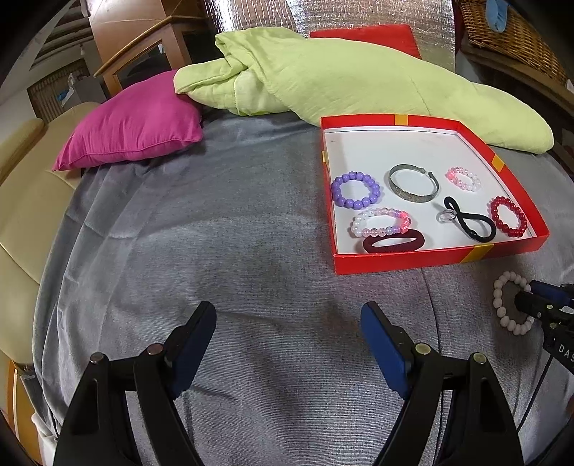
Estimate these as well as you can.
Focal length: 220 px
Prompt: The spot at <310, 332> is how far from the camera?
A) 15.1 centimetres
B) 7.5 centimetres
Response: A) 15.1 centimetres

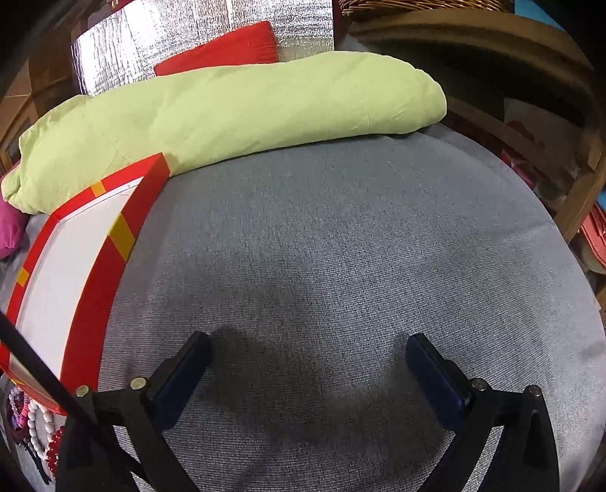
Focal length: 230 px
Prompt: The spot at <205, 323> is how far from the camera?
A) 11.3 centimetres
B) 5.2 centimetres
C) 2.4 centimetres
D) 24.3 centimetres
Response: A) 11.3 centimetres

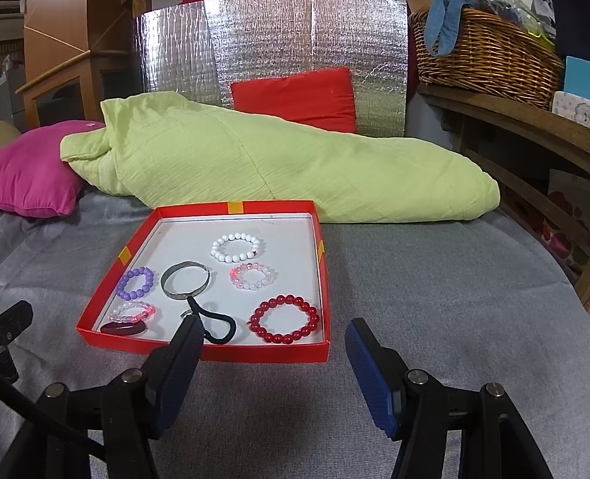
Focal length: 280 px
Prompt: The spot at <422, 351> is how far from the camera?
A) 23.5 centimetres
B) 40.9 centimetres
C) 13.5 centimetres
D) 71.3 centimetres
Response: A) 23.5 centimetres

